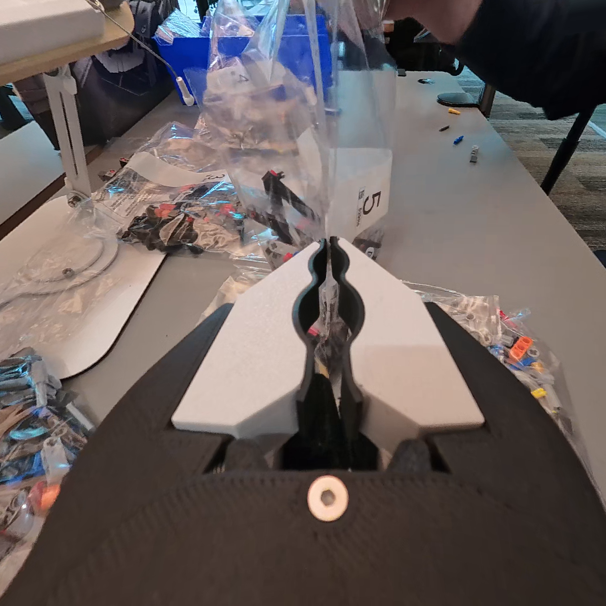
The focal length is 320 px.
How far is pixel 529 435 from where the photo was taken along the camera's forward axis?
0.060m

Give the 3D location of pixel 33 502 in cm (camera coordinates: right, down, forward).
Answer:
(-12.6, 9.3, 17.4)

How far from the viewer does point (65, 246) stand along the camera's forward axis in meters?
0.311

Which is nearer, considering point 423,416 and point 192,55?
point 423,416

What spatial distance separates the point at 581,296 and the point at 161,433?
0.321m

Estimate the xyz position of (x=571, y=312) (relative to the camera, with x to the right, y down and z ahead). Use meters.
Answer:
(0.216, 0.006, 0.241)

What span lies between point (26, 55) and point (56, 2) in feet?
0.139

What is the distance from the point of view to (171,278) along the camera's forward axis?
296 mm

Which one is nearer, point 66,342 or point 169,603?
point 169,603

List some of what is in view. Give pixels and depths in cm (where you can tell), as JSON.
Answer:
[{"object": "clear plastic bag", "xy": [321, 90]}, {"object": "grey tabletop", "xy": [487, 265], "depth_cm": 28.0}]

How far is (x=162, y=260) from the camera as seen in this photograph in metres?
0.312

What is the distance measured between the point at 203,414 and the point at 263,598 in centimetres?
3.3

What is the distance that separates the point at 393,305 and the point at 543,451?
0.154 ft

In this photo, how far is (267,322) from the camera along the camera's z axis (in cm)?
9.0

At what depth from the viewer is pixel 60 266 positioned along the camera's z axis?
11.57 inches

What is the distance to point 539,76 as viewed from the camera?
0.304 metres

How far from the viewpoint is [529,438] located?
2.36 inches
